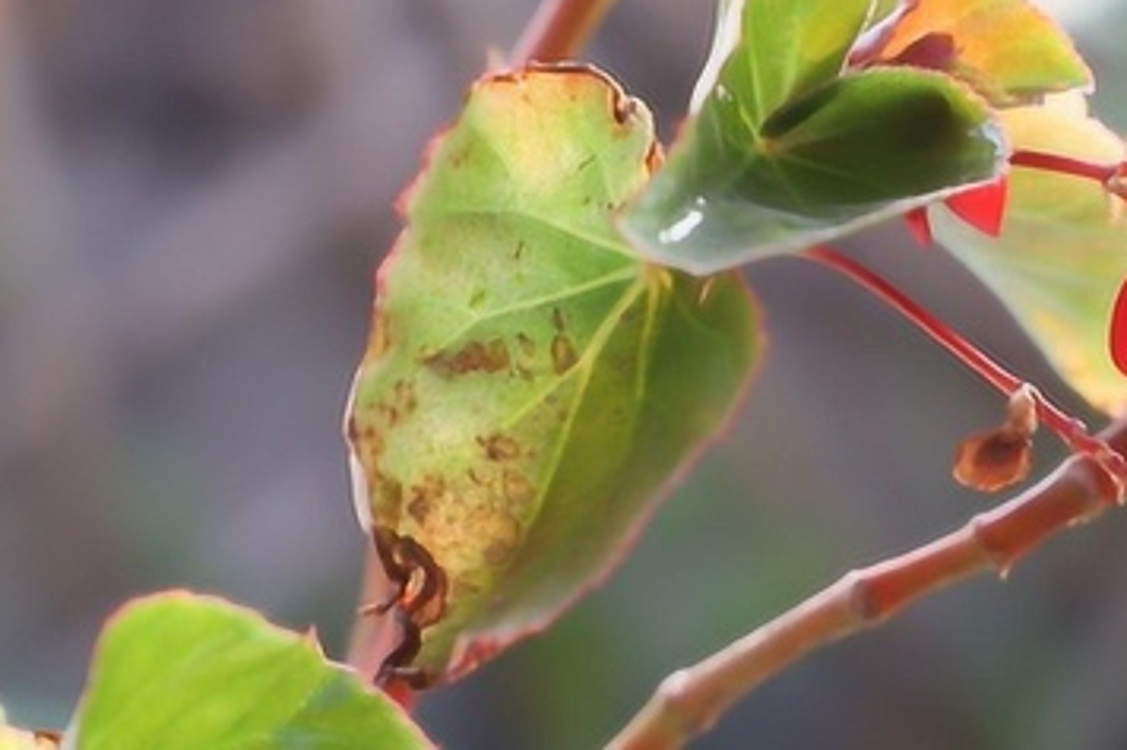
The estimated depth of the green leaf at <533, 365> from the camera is 36.5 cm.
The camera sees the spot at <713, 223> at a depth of 32.4 cm.
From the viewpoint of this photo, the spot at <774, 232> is 31.8 cm away.
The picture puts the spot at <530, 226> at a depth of 35.7 cm.
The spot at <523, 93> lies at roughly 35.2 cm from the camera.
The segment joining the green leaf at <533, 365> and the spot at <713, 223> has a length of 4.7 cm.
